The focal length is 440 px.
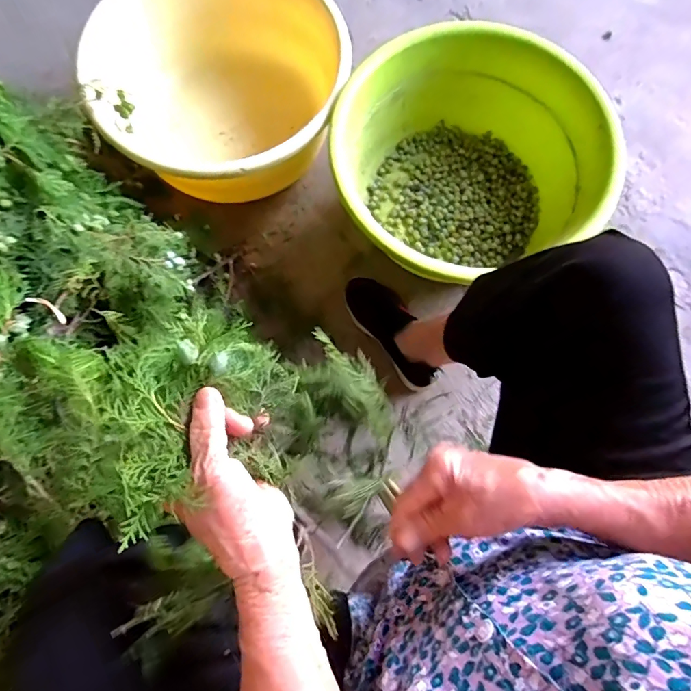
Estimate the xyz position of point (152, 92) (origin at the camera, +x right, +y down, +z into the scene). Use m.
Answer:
(-0.374, -0.491, 0.862)

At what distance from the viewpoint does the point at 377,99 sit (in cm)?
76.6

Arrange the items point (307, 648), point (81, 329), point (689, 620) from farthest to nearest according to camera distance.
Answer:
point (81, 329)
point (307, 648)
point (689, 620)

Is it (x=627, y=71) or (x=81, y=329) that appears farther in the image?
(x=627, y=71)

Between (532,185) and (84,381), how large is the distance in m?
0.829

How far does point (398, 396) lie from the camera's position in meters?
0.793

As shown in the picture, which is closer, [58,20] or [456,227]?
[456,227]

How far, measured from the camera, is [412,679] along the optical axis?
0.964 ft

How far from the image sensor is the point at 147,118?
0.875 meters

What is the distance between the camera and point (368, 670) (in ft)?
1.132

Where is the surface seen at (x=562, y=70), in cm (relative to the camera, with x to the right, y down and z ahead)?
(34.4, -43.7, 70.9)

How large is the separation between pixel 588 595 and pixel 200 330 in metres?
0.634

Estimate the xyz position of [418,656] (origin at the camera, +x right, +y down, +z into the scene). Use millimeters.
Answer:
(50, 216, 307)

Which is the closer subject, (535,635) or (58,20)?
(535,635)

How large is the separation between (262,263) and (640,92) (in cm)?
86.3

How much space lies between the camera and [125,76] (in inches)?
32.88

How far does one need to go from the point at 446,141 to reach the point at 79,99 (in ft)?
2.114

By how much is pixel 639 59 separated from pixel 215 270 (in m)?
0.978

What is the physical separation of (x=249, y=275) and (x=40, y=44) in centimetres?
73.4

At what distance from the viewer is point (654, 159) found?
905 mm

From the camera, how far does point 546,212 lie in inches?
32.31

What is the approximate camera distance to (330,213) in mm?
855

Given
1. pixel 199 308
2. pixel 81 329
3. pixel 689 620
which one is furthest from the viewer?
pixel 199 308
